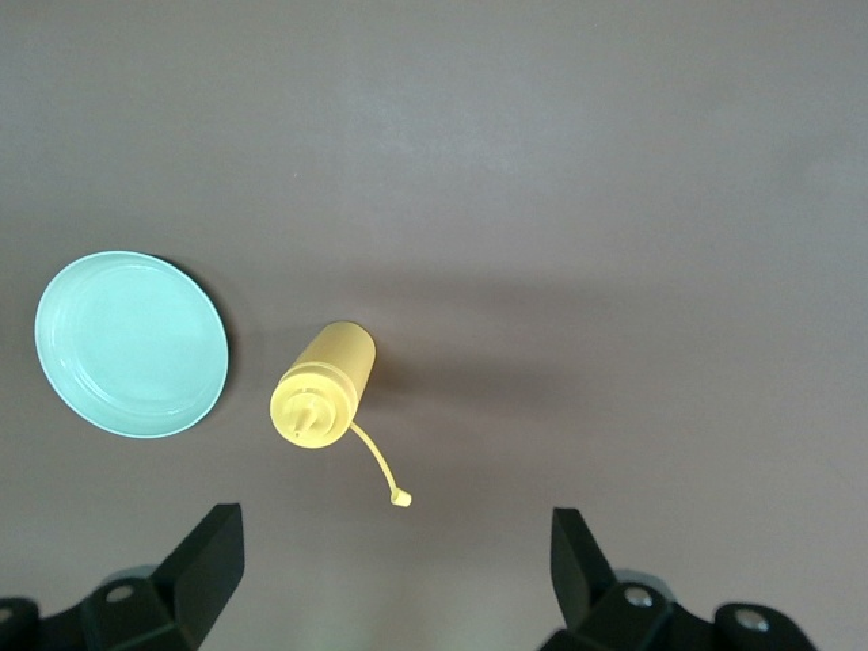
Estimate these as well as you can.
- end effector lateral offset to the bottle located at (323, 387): 7.2 cm to the left
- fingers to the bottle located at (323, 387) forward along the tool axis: 22.8 cm
